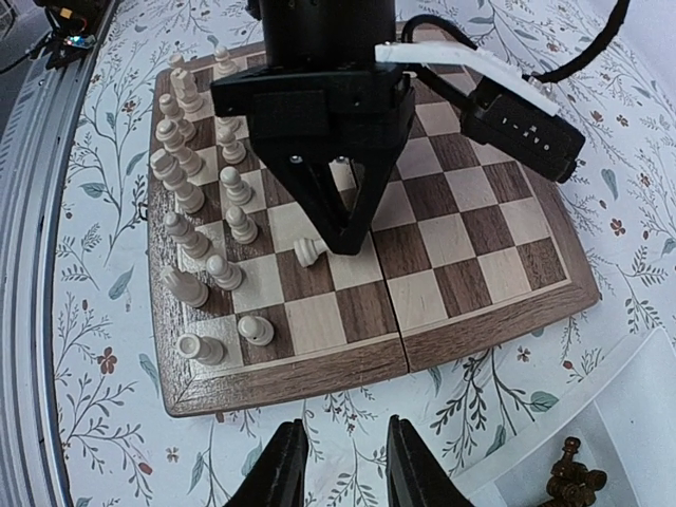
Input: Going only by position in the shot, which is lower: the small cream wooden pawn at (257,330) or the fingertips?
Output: In the shot, the fingertips appear lower than the small cream wooden pawn at (257,330).
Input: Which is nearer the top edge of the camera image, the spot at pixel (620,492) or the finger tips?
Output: The finger tips are closer to the top edge than the spot at pixel (620,492).
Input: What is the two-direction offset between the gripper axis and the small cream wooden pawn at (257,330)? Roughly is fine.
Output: Move the gripper 4 cm left and 2 cm down.
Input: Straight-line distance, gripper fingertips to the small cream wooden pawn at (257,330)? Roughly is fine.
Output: Looks like 9 cm.
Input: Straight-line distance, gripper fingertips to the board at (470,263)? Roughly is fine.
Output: Looks like 14 cm.
